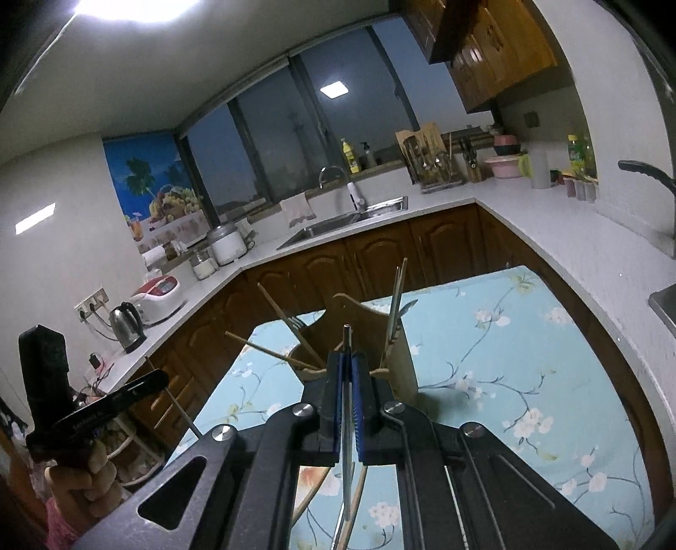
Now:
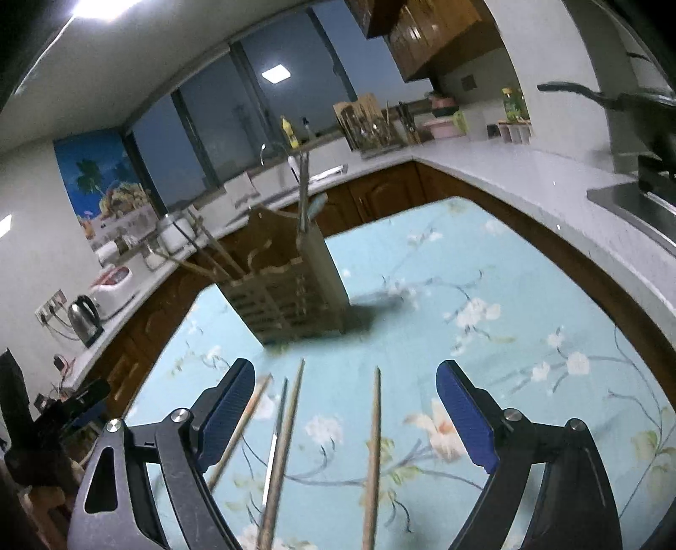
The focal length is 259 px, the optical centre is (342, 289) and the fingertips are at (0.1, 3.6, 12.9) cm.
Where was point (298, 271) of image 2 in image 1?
[382, 378]
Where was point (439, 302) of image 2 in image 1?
[501, 407]
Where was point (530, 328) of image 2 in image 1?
[572, 447]
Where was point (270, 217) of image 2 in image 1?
[352, 308]
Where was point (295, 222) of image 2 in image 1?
[382, 326]
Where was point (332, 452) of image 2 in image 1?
[391, 534]
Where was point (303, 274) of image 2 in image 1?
[385, 379]
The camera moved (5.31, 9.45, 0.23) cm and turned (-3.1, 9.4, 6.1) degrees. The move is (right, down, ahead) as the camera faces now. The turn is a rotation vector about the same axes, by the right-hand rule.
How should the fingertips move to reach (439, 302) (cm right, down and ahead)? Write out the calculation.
Match in image 1: (501, 407)
Lens distortion: too large to triangulate
Depth ~ 28.1 cm
Right of the camera ~ 11.1 cm
Down from the camera ~ 1.5 cm
Offset = (right, down, depth) - fingertips = (11.1, 1.5, 28.1) - (0.1, 3.6, 12.9) = (11.0, -2.1, 15.2) cm
Between the fingers? no
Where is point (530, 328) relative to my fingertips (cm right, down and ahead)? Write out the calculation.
Match in image 1: (572, 447)
Lens distortion: too large to triangulate
Depth ~ 19.5 cm
Right of the camera ~ 17.8 cm
Down from the camera ~ 3.7 cm
Offset = (right, down, depth) - fingertips = (17.8, 3.7, 19.5) - (0.1, 3.6, 12.9) = (17.7, 0.1, 6.6) cm
Between the fingers? no
